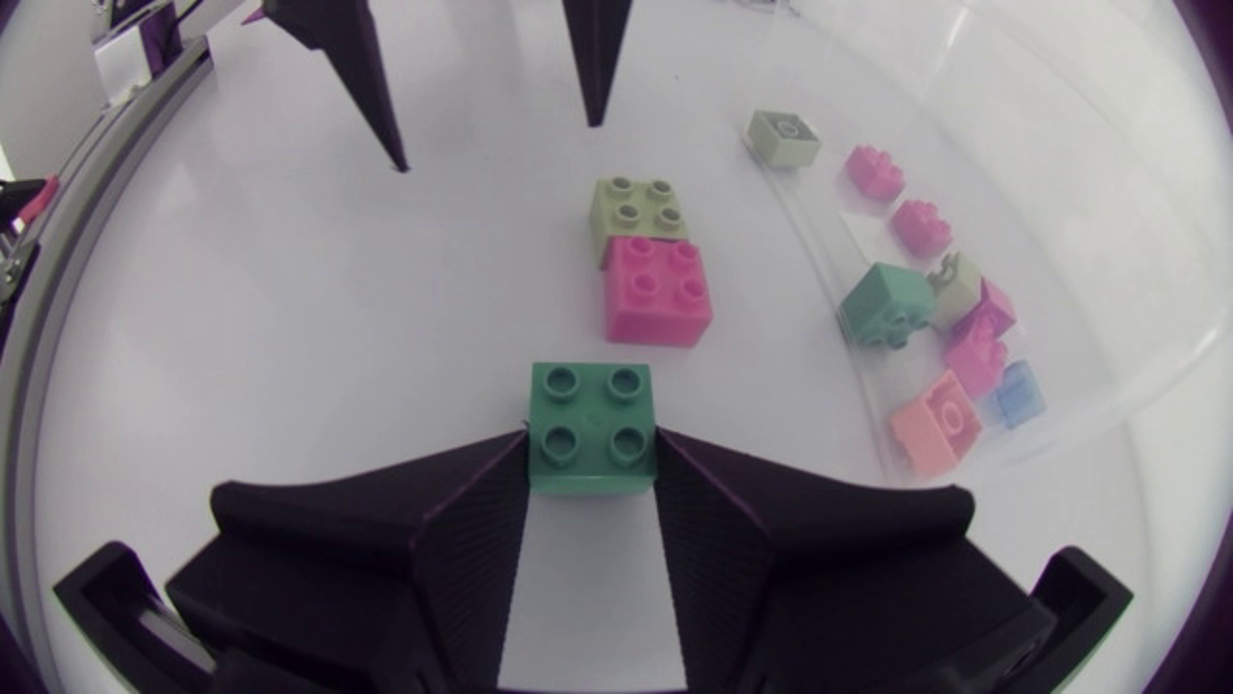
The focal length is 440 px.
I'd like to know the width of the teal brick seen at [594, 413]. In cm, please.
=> 3.0 centimeters
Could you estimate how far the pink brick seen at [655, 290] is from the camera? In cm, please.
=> 13.5 centimeters
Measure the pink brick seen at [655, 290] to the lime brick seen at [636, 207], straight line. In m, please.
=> 0.038 meters
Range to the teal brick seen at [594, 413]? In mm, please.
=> 106 millimeters
